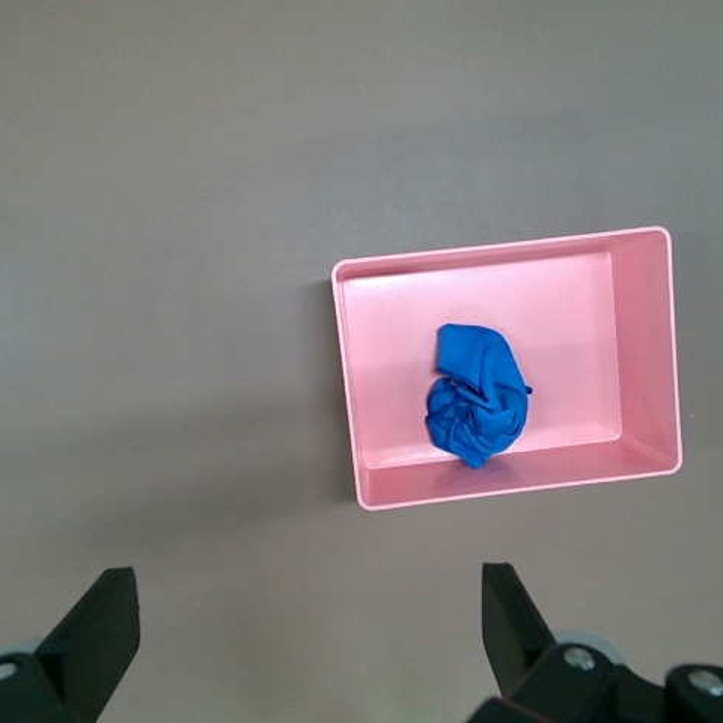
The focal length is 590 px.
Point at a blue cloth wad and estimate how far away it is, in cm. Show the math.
Location: (478, 395)
Edges: (468, 463), (490, 330)
Apparent size = sqrt((490 - 468)^2 + (463 - 330)^2) = 135 px
Physical size ≈ 14.6 cm
Depth = focal length * physical size / apparent size = 590 * 14.6 / 135 = 63.8 cm
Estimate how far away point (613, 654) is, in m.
0.691
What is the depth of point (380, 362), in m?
0.646
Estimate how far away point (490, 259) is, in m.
0.620
